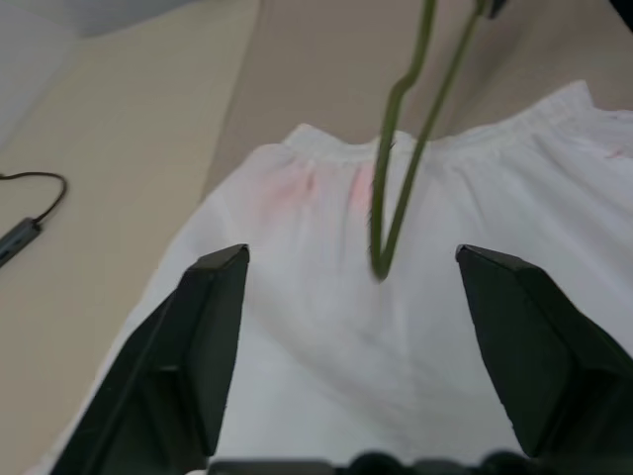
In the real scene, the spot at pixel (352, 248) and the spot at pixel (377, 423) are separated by 11.0 cm, point to point.
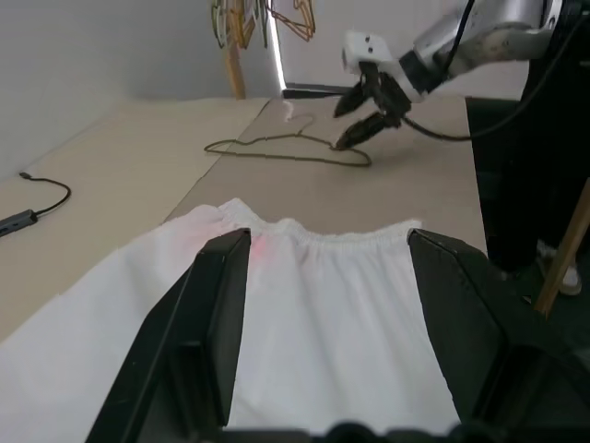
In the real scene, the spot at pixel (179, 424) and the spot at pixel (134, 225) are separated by 45.8 cm, point to point.
